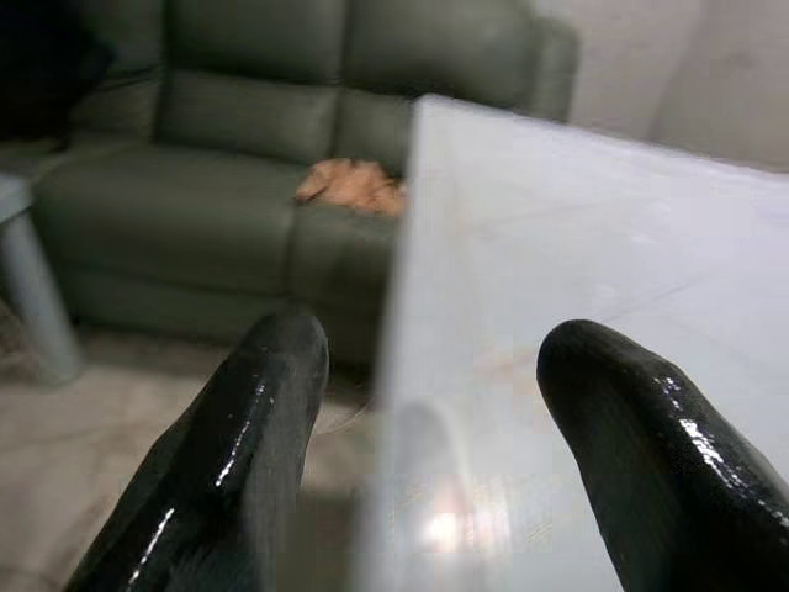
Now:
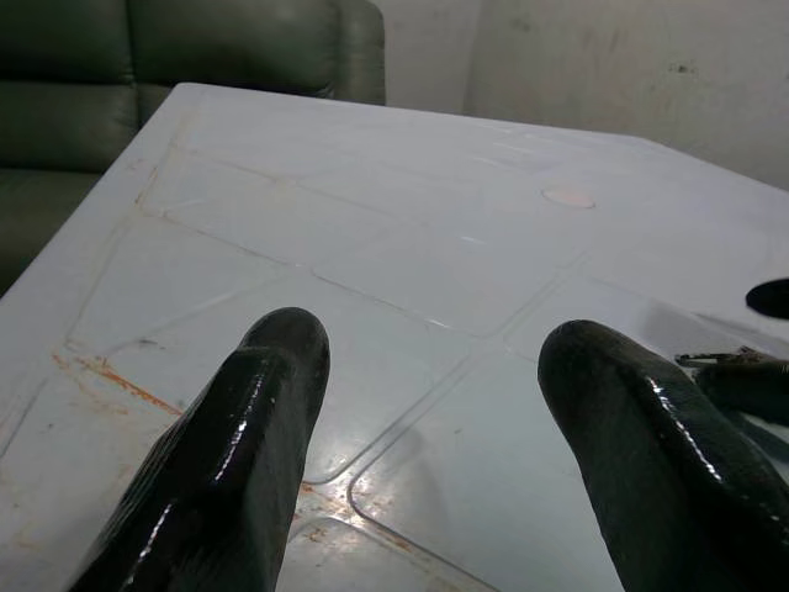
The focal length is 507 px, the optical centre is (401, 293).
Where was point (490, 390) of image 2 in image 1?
out of view
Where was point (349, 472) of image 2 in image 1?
out of view
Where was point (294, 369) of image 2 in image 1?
on the gripper
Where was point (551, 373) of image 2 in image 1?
on the gripper
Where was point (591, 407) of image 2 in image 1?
on the gripper
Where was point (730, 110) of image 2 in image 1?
out of view
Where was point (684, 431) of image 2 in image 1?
on the gripper
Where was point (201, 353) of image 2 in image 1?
hidden
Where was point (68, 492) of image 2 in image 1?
hidden
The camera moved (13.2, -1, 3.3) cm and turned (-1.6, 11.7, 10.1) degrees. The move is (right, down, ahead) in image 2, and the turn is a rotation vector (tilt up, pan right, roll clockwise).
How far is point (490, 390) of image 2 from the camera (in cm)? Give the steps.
Match in image 1: out of view, so can't triangulate
Estimated depth: about 21.2 cm
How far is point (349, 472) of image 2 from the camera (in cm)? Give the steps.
Match in image 1: out of view, so can't triangulate
Estimated depth: about 16.4 cm
